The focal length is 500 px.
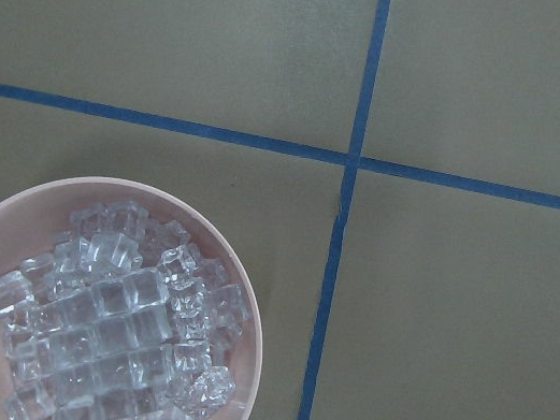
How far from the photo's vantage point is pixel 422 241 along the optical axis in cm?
39.3

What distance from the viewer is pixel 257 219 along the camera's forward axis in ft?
1.291

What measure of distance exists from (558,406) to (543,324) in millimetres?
64

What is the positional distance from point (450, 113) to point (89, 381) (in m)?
0.334

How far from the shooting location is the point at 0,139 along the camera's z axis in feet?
1.305

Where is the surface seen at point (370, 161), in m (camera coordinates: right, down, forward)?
(0.073, -0.039, 0.398)

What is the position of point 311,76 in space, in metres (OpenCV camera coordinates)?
(0.025, -0.108, 0.403)

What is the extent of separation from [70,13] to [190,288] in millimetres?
250

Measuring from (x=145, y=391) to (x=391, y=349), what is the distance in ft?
0.607

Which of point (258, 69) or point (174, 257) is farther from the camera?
point (258, 69)

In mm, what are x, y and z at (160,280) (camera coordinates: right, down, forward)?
(-79, 47, 329)

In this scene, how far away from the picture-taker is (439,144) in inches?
15.72

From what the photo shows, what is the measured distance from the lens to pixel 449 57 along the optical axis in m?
0.405

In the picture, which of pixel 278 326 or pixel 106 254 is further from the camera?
pixel 278 326

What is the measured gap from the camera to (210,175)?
0.396m

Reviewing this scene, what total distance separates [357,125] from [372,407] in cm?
22.2

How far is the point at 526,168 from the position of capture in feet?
1.306

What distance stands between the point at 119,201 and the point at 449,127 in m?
0.261

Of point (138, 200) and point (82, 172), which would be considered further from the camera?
point (82, 172)

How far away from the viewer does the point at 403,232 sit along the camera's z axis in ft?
1.291

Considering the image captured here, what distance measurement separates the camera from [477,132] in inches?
15.76
